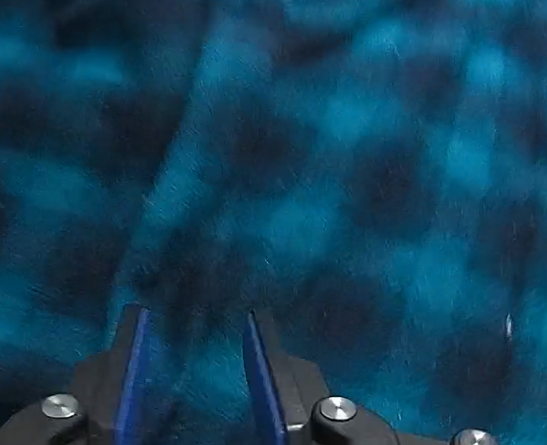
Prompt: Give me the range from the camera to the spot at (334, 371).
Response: Approx. 131 mm

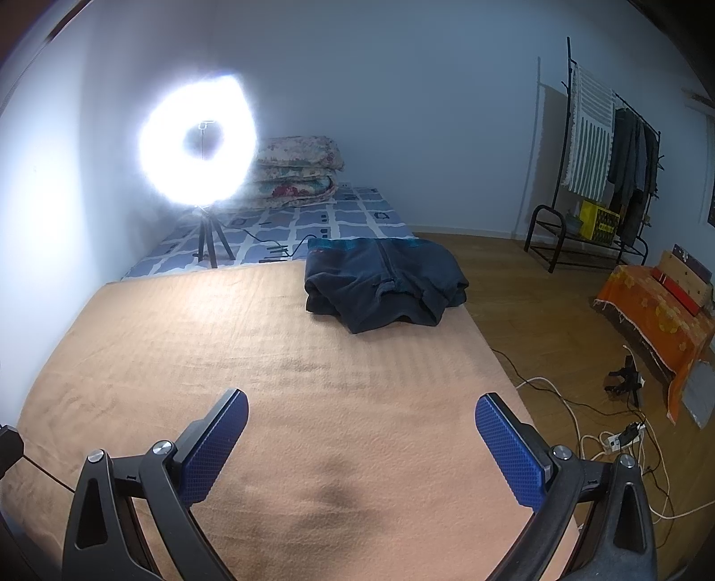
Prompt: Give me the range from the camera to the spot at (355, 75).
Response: Approx. 1134 mm

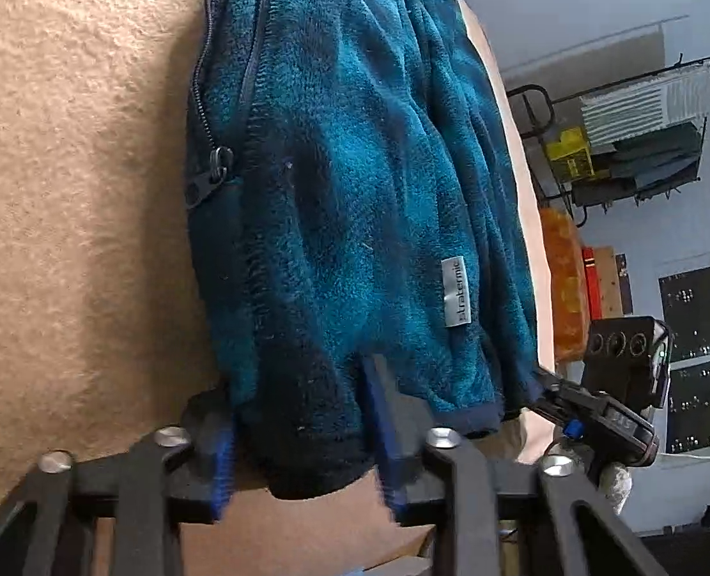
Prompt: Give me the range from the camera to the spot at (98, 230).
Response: Approx. 81 mm

